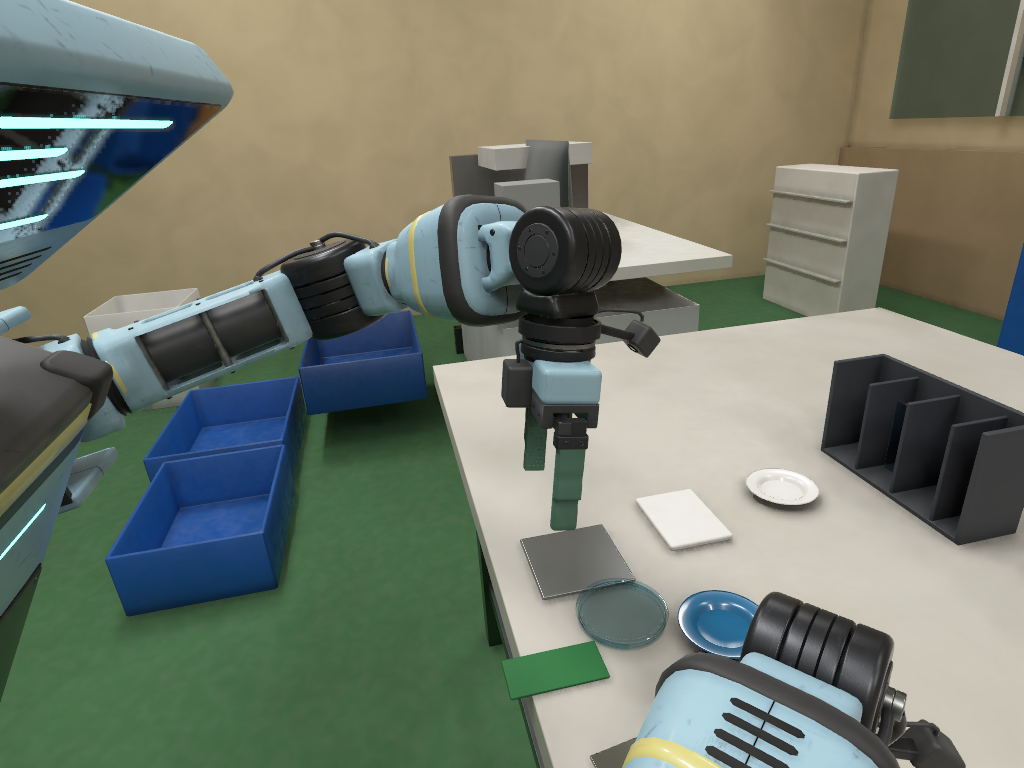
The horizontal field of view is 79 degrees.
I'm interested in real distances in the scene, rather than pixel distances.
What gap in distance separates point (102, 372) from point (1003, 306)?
15.979 feet

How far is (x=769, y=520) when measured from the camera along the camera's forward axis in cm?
86.4

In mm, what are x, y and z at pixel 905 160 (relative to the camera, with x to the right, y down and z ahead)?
(2842, -1614, 4481)

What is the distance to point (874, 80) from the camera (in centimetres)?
473.8

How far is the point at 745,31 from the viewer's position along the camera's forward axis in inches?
180.22

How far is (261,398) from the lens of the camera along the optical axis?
3114mm

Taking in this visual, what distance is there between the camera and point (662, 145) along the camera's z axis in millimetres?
4754

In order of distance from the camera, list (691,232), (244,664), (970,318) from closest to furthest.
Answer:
(244,664), (970,318), (691,232)

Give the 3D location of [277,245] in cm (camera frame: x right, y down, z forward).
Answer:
(-166.9, -98.6, 441.5)

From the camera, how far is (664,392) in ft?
4.204

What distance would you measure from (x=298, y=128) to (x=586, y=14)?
213.1cm

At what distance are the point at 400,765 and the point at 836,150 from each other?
5.448 m

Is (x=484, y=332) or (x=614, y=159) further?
(x=614, y=159)

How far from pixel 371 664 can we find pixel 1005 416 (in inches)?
60.16

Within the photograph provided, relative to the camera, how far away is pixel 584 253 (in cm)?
47.2

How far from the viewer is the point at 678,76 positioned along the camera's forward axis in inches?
180.76

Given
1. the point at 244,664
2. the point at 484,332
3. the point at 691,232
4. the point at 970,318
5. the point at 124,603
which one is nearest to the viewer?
the point at 244,664

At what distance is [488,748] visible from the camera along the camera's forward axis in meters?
1.437

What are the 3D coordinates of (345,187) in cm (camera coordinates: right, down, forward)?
(-117.3, -138.5, 437.3)

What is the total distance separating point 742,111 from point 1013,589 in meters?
4.851

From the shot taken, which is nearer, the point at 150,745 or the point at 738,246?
the point at 150,745

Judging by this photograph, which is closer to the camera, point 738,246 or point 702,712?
point 702,712

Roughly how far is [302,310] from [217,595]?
163.4cm
